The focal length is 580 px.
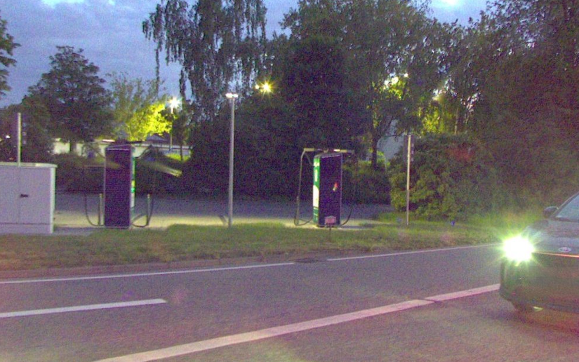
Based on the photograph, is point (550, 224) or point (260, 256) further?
point (260, 256)

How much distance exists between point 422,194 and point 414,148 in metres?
3.39

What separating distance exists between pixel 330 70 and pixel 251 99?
519cm

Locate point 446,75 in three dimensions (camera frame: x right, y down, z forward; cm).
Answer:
(1585, -1020, 5941)

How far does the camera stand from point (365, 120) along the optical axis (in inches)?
1431

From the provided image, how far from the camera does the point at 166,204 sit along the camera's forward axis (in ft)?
97.4

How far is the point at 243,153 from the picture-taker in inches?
1365

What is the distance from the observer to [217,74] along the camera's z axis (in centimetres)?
3237

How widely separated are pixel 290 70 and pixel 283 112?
9.01 feet

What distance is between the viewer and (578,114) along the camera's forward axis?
3262 cm

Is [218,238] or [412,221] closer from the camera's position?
[218,238]

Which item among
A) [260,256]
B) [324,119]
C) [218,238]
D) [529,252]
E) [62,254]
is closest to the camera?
[529,252]

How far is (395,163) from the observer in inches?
950

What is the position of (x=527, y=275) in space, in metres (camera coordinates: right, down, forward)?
(2.57, 0.99, 6.40)

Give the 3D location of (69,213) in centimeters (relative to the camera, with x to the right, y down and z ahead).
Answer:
(-822, 118, 2156)

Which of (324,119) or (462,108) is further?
(462,108)

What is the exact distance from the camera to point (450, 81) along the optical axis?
62756mm

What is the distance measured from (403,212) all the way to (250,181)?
13.6 m

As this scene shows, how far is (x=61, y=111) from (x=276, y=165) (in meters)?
19.4

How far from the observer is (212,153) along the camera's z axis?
3442 centimetres

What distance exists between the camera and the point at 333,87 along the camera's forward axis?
35380mm

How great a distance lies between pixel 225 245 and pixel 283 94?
82.1 ft

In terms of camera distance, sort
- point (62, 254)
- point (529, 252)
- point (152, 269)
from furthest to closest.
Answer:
point (62, 254) > point (152, 269) > point (529, 252)
